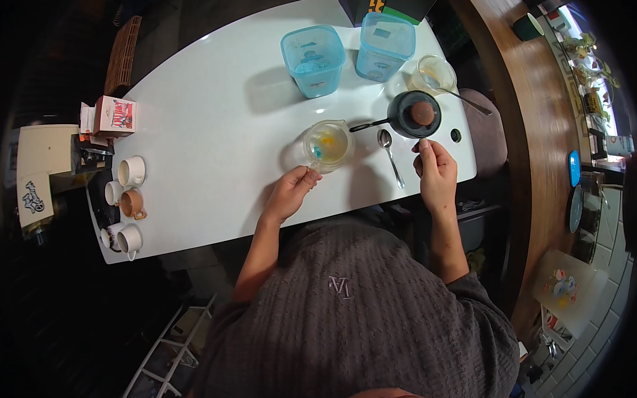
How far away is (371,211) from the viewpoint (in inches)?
23.75

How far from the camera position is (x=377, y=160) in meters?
0.448

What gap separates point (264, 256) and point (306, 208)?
143 mm

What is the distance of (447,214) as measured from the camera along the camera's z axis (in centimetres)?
27.6

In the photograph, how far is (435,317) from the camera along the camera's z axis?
6.56 inches

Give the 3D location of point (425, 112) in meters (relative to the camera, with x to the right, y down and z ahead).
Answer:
(0.147, -0.121, 0.244)

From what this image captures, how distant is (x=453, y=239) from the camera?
0.286 meters

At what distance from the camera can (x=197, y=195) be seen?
1.595 feet

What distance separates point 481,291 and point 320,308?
28.0 centimetres

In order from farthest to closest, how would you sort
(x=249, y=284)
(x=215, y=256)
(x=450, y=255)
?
(x=215, y=256)
(x=249, y=284)
(x=450, y=255)

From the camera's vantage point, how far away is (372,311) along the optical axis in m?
0.189

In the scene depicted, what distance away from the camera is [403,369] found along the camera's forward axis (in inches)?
4.80

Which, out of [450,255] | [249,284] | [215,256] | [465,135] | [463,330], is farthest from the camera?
[215,256]

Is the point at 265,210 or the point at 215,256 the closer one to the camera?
the point at 265,210

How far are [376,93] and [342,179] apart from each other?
21.8cm

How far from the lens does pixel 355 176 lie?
45.5 cm

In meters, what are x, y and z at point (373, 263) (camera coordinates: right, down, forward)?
(0.076, 0.090, 0.276)

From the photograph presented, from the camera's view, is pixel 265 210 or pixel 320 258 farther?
pixel 265 210

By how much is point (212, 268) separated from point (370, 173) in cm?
167.7

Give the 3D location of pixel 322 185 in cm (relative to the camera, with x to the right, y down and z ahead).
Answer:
(0.8, -2.9, 45.0)

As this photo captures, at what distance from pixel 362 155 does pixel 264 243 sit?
275 millimetres

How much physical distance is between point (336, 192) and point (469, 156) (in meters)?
0.367
